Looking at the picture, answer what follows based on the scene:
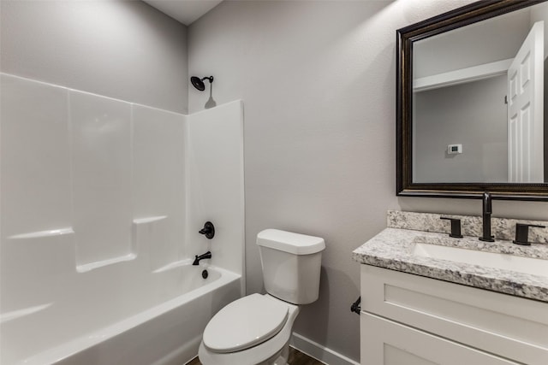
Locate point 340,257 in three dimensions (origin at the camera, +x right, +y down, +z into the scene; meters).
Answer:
(0.39, 0.45, 1.46)

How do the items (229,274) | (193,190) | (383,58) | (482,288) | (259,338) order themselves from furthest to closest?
(193,190), (229,274), (383,58), (259,338), (482,288)

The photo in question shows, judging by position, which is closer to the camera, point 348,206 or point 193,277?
point 348,206

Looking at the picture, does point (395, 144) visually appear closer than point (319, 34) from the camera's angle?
Yes

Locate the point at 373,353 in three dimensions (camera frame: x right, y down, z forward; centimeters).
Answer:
(35, 60, 86)

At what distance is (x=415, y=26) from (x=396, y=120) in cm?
45

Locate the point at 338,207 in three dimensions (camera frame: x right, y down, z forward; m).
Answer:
(0.38, 0.15, 1.46)

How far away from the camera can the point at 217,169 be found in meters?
2.08

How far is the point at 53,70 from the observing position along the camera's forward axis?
160cm

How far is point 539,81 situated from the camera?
970mm

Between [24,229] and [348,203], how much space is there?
6.24ft

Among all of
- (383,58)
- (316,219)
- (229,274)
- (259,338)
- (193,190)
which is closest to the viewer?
(259,338)

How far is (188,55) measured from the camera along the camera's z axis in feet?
7.85

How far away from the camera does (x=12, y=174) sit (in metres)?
1.41

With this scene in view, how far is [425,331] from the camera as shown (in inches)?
30.1

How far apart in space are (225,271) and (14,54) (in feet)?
6.35

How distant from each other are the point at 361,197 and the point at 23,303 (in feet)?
6.69

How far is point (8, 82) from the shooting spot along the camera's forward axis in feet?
4.59

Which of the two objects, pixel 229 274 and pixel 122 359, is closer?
pixel 122 359

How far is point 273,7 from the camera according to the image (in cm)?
175

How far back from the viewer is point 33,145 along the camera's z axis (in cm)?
148

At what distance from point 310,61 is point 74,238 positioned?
6.29 ft

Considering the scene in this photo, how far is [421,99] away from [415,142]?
0.21 meters
